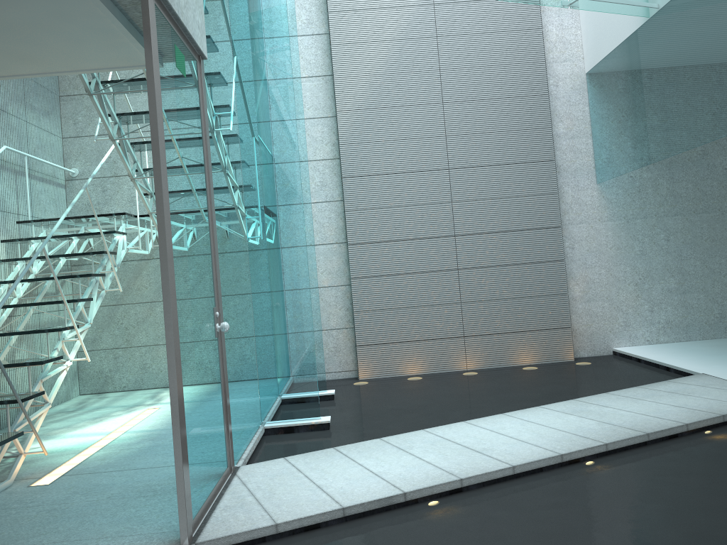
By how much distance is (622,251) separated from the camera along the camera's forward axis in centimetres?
601

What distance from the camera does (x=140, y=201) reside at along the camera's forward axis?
5938mm

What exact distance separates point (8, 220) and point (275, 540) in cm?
377

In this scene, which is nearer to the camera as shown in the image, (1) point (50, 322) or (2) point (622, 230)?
(1) point (50, 322)

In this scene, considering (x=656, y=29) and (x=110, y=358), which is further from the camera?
(x=110, y=358)

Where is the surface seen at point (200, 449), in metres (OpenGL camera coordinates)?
(-0.65, -0.80, -2.52)

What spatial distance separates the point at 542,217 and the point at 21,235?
14.7 feet

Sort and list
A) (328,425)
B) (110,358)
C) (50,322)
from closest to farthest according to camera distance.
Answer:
(328,425) → (50,322) → (110,358)

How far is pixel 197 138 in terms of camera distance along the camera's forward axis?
293 centimetres

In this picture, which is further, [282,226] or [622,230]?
[622,230]

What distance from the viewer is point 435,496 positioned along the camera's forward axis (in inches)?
104

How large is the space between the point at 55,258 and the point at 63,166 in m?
1.86

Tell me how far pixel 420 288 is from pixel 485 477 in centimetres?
312

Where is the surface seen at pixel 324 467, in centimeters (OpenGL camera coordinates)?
(-19, -103, -300)

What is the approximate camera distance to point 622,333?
5986 mm

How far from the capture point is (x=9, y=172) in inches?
196

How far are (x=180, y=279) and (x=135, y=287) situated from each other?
3.76 meters

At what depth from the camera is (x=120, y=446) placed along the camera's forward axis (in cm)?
375

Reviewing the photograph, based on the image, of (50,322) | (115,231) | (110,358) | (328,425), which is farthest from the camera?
(110,358)

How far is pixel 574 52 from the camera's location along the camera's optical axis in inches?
239

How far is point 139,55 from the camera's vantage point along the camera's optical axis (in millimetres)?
2923

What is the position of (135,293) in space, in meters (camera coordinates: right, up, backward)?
(-2.14, -0.40, -5.90)

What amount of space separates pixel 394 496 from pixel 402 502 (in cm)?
6
